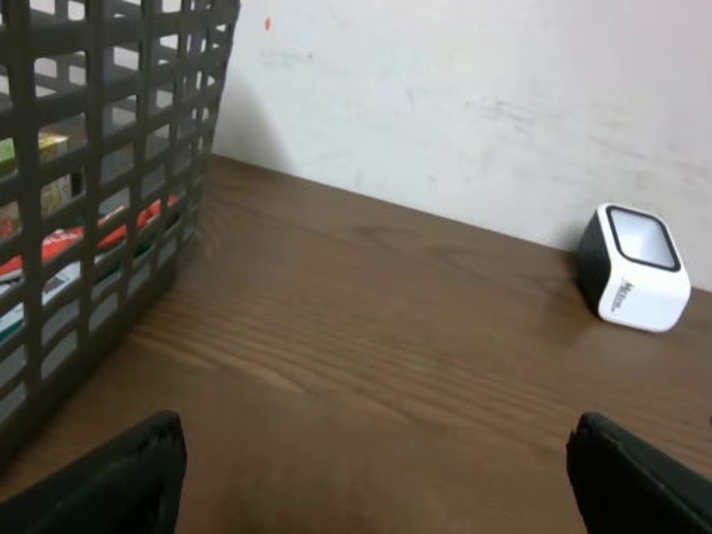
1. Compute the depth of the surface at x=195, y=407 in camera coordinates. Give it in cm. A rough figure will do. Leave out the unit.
30
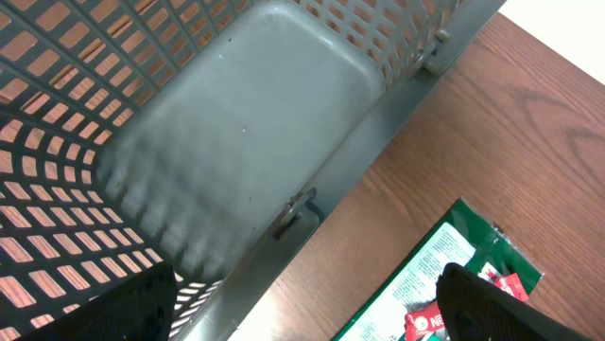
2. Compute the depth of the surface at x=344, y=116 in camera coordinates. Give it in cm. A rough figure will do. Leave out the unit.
42
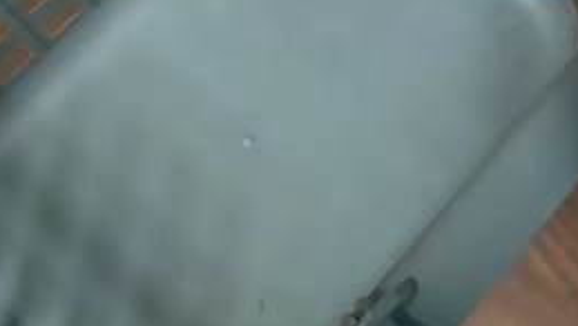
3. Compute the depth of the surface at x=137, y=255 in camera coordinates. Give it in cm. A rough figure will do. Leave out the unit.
42
